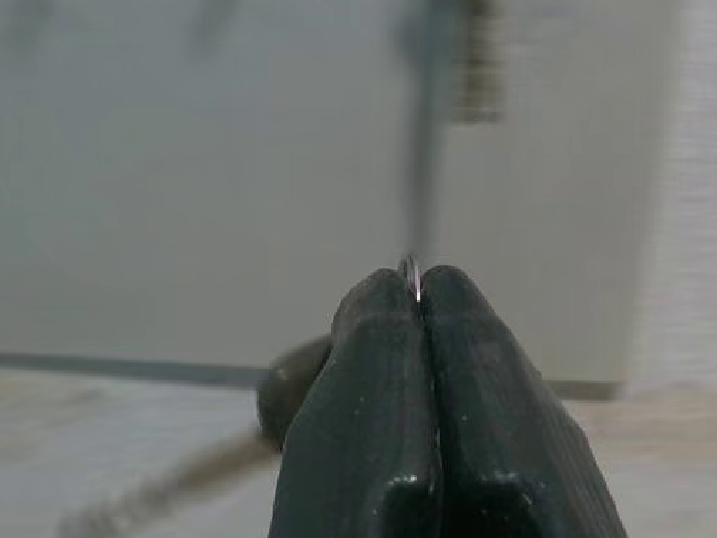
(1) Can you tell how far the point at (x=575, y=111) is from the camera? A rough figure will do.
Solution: In this image, the depth of the point at (x=575, y=111) is roughly 19 cm.
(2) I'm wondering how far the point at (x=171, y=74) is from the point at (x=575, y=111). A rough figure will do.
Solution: Between the point at (x=575, y=111) and the point at (x=171, y=74), the distance is 14 cm.
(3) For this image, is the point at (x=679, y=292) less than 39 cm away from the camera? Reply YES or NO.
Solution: YES
